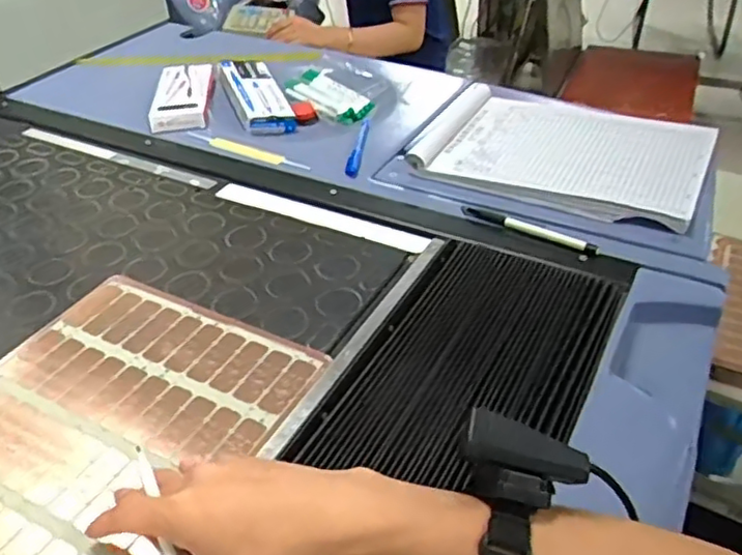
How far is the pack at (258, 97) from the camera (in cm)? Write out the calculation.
Edges: (241, 61), (275, 134)
Physical span ~ 11.5 cm
Span in the image = sqrt((275 - 241)**2 + (134 - 61)**2) = 81 px
Focal length ~ 680 px
Distance from the camera = focal length * physical span / span in the image = 680 * 11.5 / 81 = 96.5 cm
